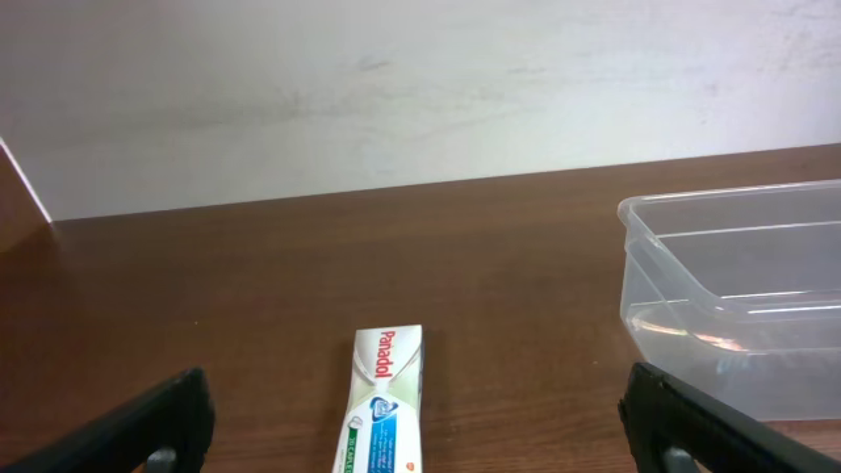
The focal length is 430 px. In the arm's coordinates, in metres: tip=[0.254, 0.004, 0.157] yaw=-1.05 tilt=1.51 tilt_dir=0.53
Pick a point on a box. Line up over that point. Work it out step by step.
Box: at (383, 402)
Going straight down, the gripper lands: below the picture
Offset right in the picture: about -0.034 m
Offset up in the picture: about 0.109 m
Picture right, in the arm's axes = (cos(yaw), sin(yaw)) = (cos(-1.05), sin(-1.05)) = (0.498, -0.867)
Picture up, in the arm's axes = (-sin(yaw), cos(yaw)) = (0.867, 0.498)
Move = offset right * picture right + offset up * picture up = -0.034 * (0.498, -0.867) + 0.109 * (0.867, 0.498) = (0.078, 0.084) m
New position = tip + move = (0.254, 0.004) + (0.078, 0.084) = (0.332, 0.088) m
Distance to move = sqrt(0.078^2 + 0.084^2) = 0.115 m
Lined up to begin with (within 0.02 m)? 0.115 >= 0.02, so no
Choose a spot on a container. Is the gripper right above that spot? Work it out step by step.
Container: at (789, 355)
Going straight down, the gripper lands: below the picture
Offset right in the picture: about 0.188 m
Offset up in the picture: about 0.099 m
Picture right, in the arm's axes = (cos(yaw), sin(yaw)) = (cos(-1.05), sin(-1.05)) = (0.498, -0.867)
Picture up, in the arm's axes = (-sin(yaw), cos(yaw)) = (0.867, 0.498)
Move = offset right * picture right + offset up * picture up = 0.188 * (0.498, -0.867) + 0.099 * (0.867, 0.498) = (0.179, -0.114) m
New position = tip + move = (0.254, 0.004) + (0.179, -0.114) = (0.433, -0.110) m
Distance to move = sqrt(0.179^2 + (-0.114)^2) = 0.212 m
Lined up (within 0.02 m)? 0.212 >= 0.02, so no
